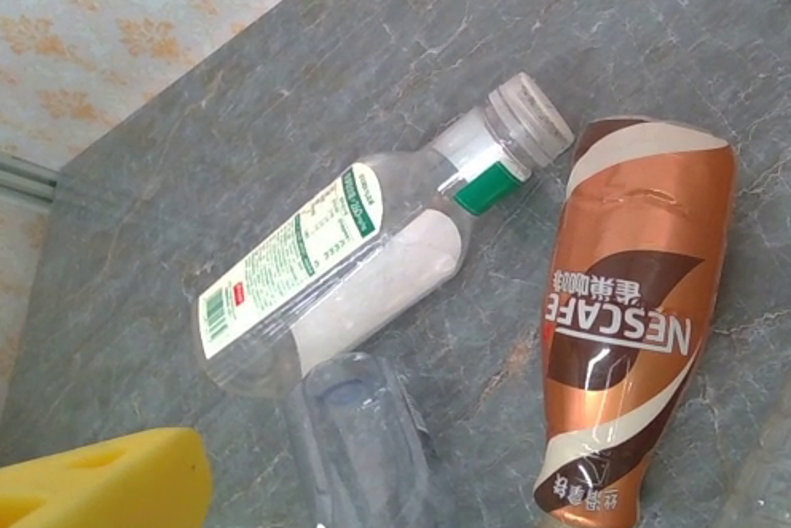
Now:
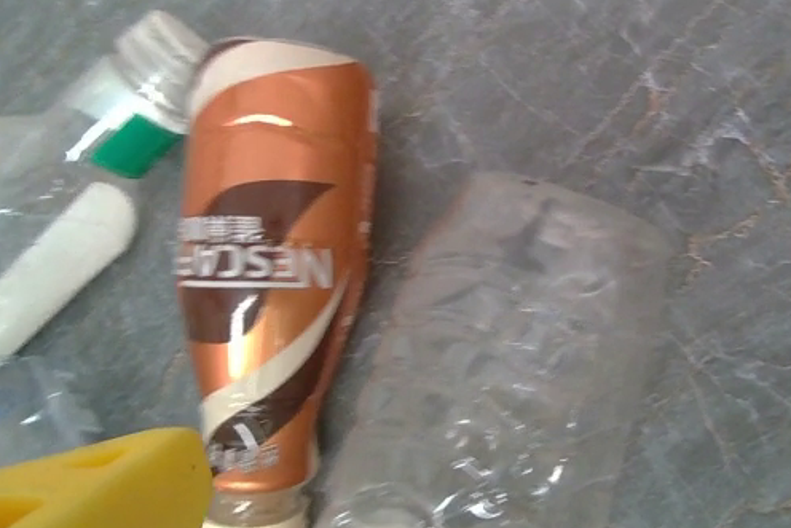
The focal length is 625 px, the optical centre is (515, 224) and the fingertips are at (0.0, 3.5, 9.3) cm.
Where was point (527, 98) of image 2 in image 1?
out of view
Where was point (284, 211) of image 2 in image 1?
[660, 280]
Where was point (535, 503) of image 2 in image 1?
out of view
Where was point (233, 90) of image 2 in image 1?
[624, 164]
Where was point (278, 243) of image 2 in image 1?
[651, 308]
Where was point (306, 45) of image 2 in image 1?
[688, 127]
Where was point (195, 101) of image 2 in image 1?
[579, 167]
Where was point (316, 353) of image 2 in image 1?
[663, 412]
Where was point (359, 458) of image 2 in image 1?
out of view
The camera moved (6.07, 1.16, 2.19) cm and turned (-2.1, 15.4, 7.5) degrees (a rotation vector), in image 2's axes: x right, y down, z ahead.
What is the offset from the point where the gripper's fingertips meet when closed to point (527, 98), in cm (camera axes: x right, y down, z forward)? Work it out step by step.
Match in image 1: out of view, so can't triangulate
Depth ≈ 21.9 cm
Right of the camera = (x − centre x) × depth ÷ focal length = (527 − 515) × 21.9 ÷ 625 = 0.4 cm
Down from the camera = (y − centre y) × depth ÷ focal length = (98 − 224) × 21.9 ÷ 625 = -4.4 cm
From the fingertips = (right, down, depth) − fingertips = (0.4, -4.4, 21.9) − (0.0, 3.5, 9.3) = (0.4, -7.9, 12.6) cm
Is that point where the fingertips would close? no
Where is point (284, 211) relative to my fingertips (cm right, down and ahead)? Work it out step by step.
Match in image 1: (660, 280)
Lens distortion: small
Without the rotation = (660, 280) rotated by (2.1, -15.4, -7.5) degrees = (494, 248)
Parallax in x = 494 − 284 = 210 px
Pixels from centre = 494 − 515 = -21 px
Depth = (focal length × move right − pixels from centre × move ahead) ÷ parallax = (625 × 6.07 − (-21) × 2.19) ÷ 210 = (3793.75 − (-45.99)) ÷ 210 = 3839.74 ÷ 210 = 18.3 cm
Right of the camera = (x − centre x) × depth ÷ focal length = (284 − 515) × 18.3 ÷ 625 = -6.8 cm
Down from the camera = (y − centre y) × depth ÷ focal length = (211 − 224) × 18.3 ÷ 625 = -0.4 cm
From the fingertips = (right, down, depth) − fingertips = (-6.8, -0.4, 18.3) − (0.0, 3.5, 9.3) = (-6.8, -3.9, 9.0) cm
Is that point where the fingertips would close? no
